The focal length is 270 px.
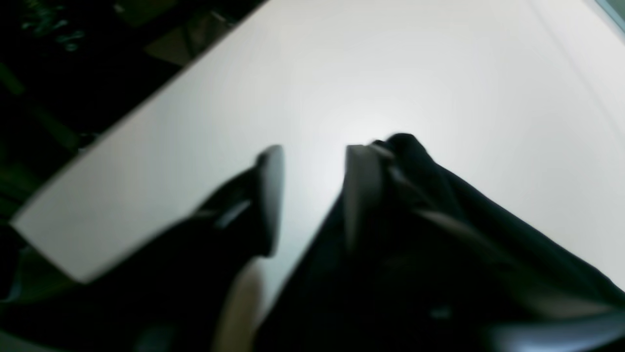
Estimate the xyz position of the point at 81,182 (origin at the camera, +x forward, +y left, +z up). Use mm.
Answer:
(176, 158, -3)

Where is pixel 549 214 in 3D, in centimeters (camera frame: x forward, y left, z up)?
(23.0, -20.3, -3.1)

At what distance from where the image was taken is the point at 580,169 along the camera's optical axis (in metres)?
0.26

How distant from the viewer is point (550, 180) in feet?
0.80

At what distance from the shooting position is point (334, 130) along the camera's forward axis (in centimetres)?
22.6

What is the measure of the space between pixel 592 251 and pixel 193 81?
0.37m

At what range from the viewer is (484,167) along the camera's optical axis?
238mm

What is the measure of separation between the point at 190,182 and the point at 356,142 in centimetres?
13.3

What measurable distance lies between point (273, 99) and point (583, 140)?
0.32m

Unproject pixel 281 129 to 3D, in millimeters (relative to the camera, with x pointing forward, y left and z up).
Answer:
(218, 29, 41)

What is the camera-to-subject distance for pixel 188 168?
0.19 metres

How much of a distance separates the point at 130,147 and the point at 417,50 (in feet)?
0.93

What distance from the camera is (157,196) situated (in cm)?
18.1

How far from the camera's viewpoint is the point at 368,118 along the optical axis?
23.7 cm

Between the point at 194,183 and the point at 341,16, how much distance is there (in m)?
0.23

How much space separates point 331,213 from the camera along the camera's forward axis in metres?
0.20

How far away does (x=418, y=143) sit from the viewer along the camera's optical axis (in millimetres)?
233

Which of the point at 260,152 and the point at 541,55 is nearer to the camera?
the point at 260,152

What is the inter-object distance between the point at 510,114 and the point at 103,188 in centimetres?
36.1

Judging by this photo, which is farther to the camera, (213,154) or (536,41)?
(536,41)
